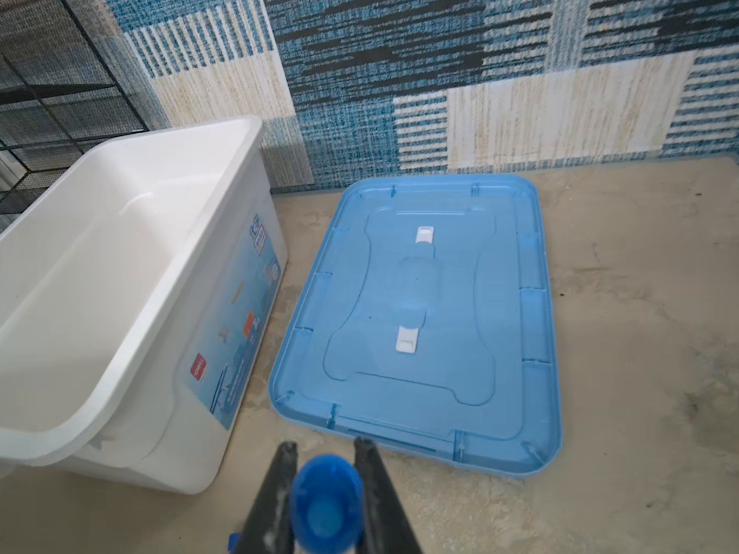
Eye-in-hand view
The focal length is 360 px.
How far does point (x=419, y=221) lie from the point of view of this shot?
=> The depth is 0.472 meters.
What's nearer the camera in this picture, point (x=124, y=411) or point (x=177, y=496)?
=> Point (x=124, y=411) is the nearer one.
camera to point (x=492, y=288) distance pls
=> Depth: 0.390 meters.
